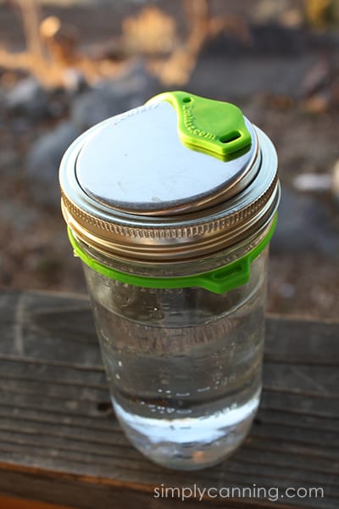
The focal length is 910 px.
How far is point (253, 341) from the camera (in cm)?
45.7
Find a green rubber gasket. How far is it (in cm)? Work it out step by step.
Position in the image: (202, 281)
Edge pixels: (76, 255), (249, 271)
Span in pixels = √((249 - 76)² + (271 - 255)²) = 174 px
True span ≈ 7.3 cm
Distance = focal length · true span / span in pixels = 910 · 7.3 / 174 = 38.2 cm
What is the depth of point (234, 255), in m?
0.39
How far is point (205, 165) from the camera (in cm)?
38.0
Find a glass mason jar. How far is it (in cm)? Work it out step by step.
Position in the image: (177, 268)
Edge pixels: (164, 95), (190, 467)
Span in pixels = √((190 - 164)² + (467 - 95)²) = 373 px
True span ≈ 16.4 cm
Distance = focal length · true span / span in pixels = 910 · 16.4 / 373 = 40.0 cm
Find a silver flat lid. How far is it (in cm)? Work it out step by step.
Position in the image: (157, 166)
Edge pixels: (77, 158), (253, 176)
Span in pixels = √((253 - 77)² + (176 - 158)²) = 177 px
True span ≈ 7.4 cm
Distance = focal length · true span / span in pixels = 910 · 7.4 / 177 = 38.0 cm
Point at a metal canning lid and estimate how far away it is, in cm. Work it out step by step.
Position in the image: (169, 180)
Edge pixels: (63, 195), (276, 165)
Span in pixels = √((276 - 63)² + (195 - 165)²) = 215 px
True span ≈ 9.0 cm
Distance = focal length · true span / span in pixels = 910 · 9.0 / 215 = 38.1 cm
